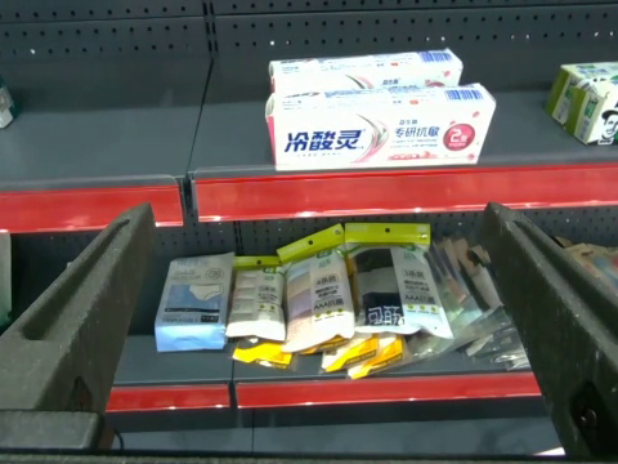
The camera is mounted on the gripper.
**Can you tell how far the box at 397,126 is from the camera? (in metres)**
Estimated at 0.347 m.

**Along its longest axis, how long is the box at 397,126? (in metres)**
I'd guess 0.182 m.

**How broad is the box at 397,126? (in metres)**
Somewhere near 0.063 m.

